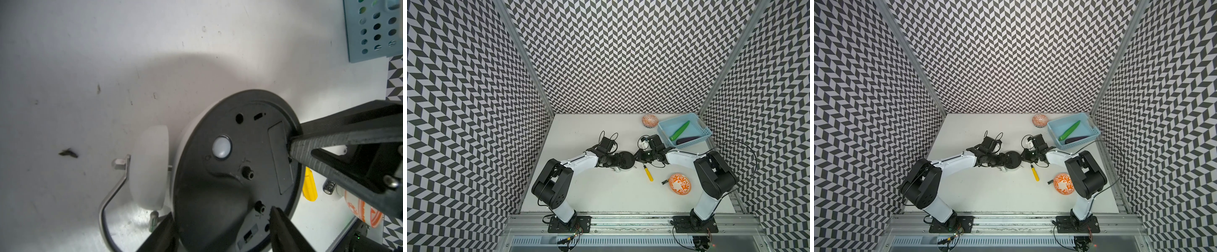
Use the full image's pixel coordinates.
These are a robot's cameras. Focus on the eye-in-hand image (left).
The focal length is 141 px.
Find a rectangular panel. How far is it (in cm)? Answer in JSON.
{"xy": [280, 157], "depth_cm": 11.9}
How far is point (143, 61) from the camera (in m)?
0.109
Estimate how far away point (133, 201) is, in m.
0.112
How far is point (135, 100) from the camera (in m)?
0.108
